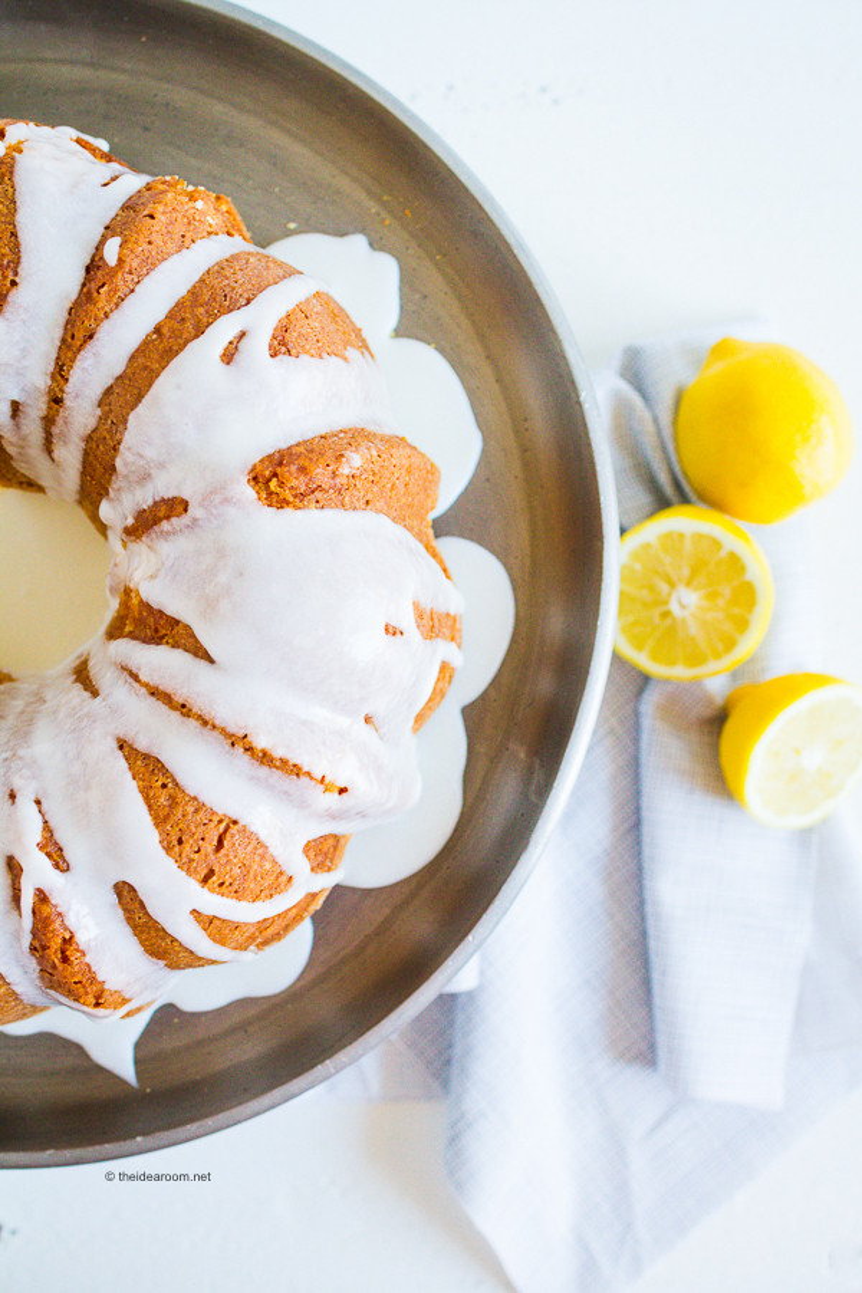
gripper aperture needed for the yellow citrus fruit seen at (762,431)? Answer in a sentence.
For the yellow citrus fruit seen at (762,431), the width is 60mm.
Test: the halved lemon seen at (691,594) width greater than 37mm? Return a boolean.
true
